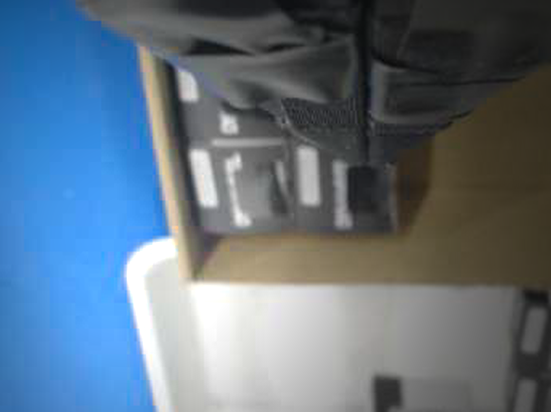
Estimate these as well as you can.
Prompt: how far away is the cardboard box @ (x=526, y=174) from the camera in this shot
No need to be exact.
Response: 53 cm

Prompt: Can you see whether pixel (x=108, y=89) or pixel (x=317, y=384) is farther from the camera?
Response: pixel (x=317, y=384)

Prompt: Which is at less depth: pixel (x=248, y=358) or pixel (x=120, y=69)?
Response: pixel (x=120, y=69)

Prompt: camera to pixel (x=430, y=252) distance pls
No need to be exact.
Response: 51 cm

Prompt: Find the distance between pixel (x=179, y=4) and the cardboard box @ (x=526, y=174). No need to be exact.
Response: 45 cm

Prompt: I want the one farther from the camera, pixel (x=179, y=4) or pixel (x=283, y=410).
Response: pixel (x=283, y=410)

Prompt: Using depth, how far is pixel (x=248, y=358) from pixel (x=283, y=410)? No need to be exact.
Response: 5 cm

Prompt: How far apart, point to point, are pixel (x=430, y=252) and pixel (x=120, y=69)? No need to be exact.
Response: 18 cm

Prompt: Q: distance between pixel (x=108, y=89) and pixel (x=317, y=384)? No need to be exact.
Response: 25 cm

